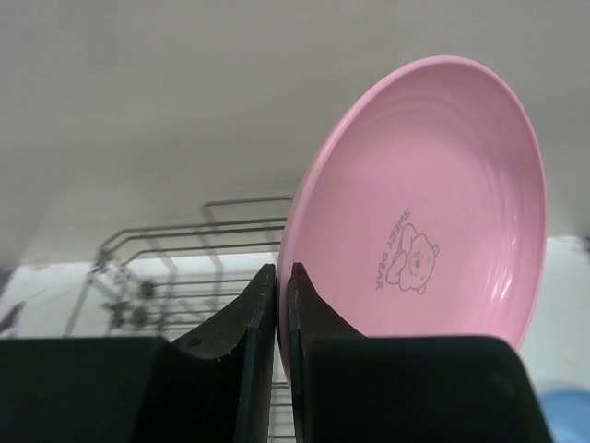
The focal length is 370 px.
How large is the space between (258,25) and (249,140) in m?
0.150

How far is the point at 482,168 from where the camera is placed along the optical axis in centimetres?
21.3

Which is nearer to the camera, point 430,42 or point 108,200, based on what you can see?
point 430,42

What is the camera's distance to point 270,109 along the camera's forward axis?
0.443 meters

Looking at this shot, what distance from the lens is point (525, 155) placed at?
216 millimetres

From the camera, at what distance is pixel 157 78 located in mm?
413

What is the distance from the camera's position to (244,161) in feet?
1.677

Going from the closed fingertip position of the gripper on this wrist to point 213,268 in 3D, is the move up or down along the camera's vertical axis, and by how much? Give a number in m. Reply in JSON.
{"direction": "down", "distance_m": 0.063}

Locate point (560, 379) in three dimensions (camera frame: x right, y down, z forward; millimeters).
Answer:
(369, 218, 505)

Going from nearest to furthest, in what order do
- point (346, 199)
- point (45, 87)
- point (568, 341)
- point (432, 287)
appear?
1. point (346, 199)
2. point (432, 287)
3. point (45, 87)
4. point (568, 341)

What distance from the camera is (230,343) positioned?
71 mm

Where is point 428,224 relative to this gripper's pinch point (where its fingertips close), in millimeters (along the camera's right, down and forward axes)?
(76, -19, 47)

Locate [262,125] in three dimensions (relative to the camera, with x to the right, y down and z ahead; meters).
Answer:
(-0.044, -0.126, 0.462)

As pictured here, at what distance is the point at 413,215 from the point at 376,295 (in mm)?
45

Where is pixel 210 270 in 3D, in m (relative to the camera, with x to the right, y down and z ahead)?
(-0.161, 0.087, 0.681)

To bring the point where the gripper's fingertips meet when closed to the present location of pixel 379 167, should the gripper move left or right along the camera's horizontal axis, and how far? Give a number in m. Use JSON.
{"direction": "right", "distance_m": 0.043}

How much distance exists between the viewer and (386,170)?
0.171 metres

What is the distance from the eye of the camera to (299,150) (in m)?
0.494

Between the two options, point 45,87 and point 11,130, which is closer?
point 45,87

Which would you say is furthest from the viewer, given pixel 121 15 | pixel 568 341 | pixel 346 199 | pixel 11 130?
pixel 568 341

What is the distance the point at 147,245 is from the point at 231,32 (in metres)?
0.442

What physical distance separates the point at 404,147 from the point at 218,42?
289mm

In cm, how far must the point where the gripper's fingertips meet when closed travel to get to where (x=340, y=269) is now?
2.7

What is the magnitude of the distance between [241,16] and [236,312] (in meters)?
0.352

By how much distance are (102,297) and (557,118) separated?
0.779 metres

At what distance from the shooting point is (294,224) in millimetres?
120

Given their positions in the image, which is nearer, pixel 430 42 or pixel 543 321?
pixel 430 42
